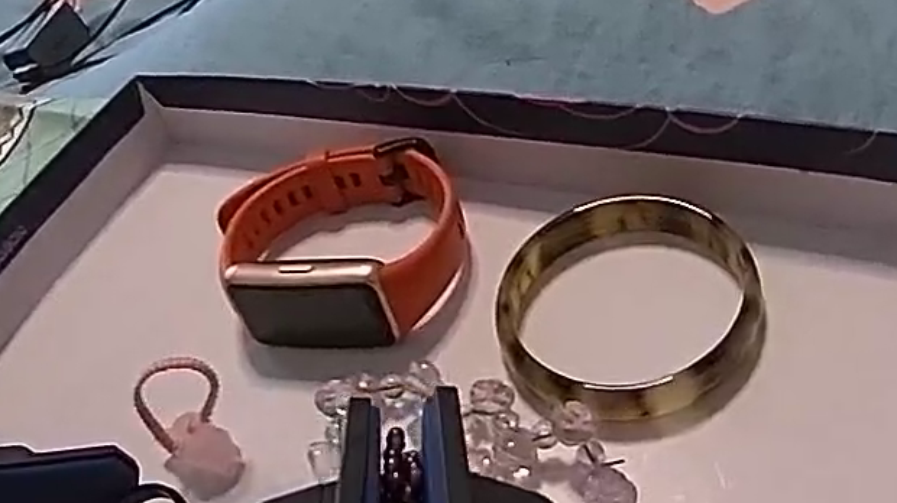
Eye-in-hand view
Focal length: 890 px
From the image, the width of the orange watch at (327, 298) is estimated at 6.2cm.
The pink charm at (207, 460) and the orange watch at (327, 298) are 4.9cm apart.
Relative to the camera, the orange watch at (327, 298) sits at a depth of 21.1cm.
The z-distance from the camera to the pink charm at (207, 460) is 20.3cm.
